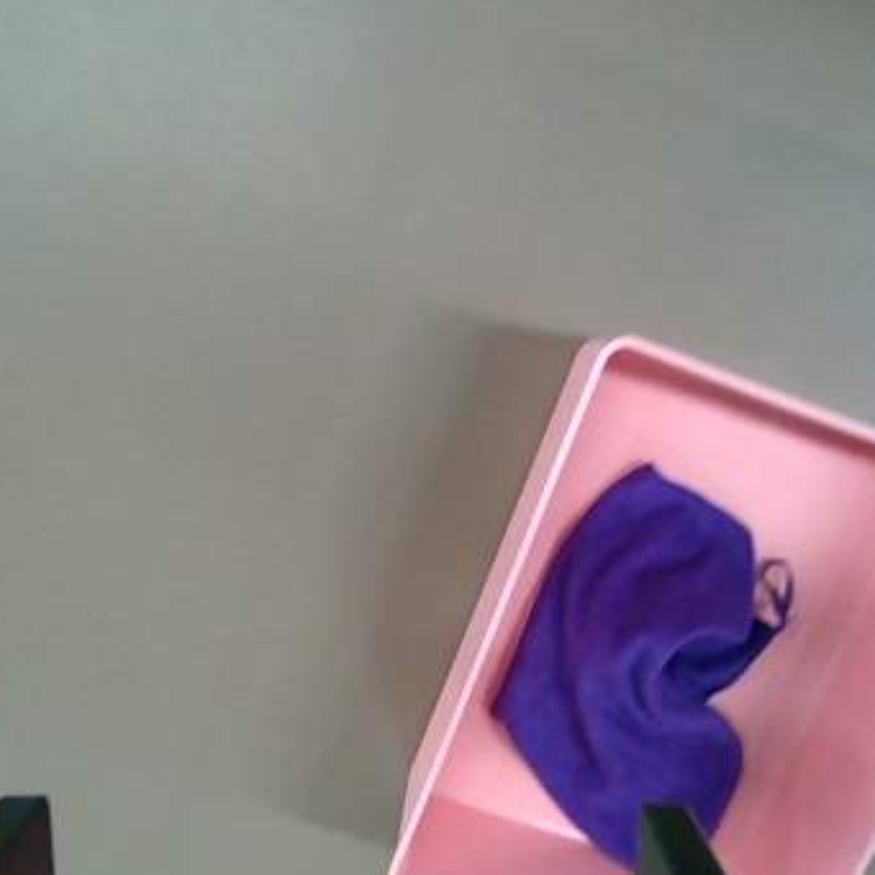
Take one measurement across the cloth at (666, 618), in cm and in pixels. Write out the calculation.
Real size ≈ 21.8 cm
Edge pixels: (579, 828), (715, 504)
Apparent size = √((715 − 579)² + (828 − 504)²) = 351 px
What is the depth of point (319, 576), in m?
0.595
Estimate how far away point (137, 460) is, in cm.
57.8
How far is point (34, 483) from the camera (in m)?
0.581
